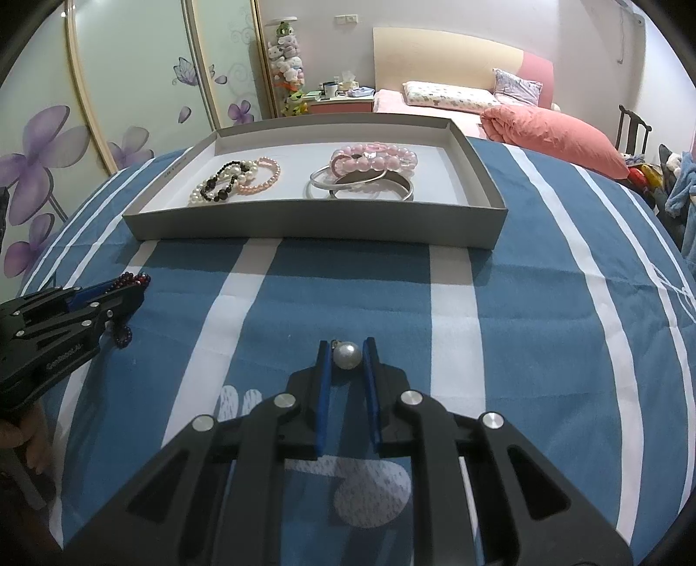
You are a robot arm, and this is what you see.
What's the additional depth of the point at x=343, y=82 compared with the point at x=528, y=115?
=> Relative to the camera, the point at x=343, y=82 is deeper than the point at x=528, y=115 by 822 millimetres.
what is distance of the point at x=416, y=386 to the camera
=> In this image, the depth of the point at x=416, y=386 is roughly 116 millimetres.
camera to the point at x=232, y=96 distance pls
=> From the lens, the point at x=232, y=96 is about 1310 millimetres away.
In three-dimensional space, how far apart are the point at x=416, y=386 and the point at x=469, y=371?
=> As the crow flies, the point at x=416, y=386 to the point at x=469, y=371 is 28 millimetres.
